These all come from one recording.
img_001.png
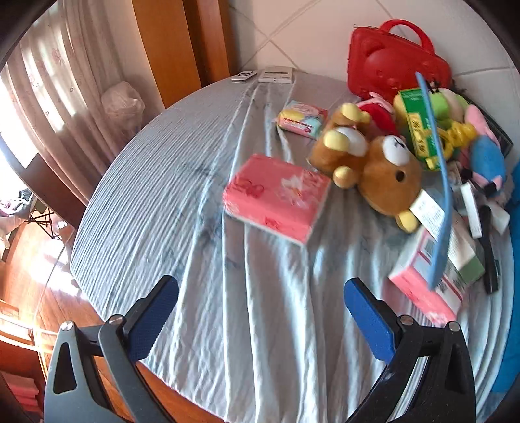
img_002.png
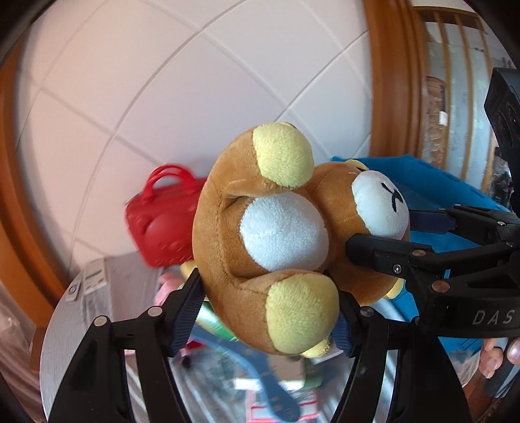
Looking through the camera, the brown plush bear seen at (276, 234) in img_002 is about 8.8 cm away.
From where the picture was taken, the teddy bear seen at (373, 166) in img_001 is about 21.0 cm away.
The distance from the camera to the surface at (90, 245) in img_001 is 24.4 cm.
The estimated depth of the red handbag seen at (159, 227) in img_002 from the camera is 45.1 cm.
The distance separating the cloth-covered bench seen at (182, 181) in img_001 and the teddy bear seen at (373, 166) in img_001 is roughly 27.0 cm.
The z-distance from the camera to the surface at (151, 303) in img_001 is 7.7 cm.
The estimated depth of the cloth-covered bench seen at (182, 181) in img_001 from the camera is 28.9 cm.
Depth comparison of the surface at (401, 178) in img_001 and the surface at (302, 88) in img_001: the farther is the surface at (302, 88) in img_001.
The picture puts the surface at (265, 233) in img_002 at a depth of 8.7 cm.
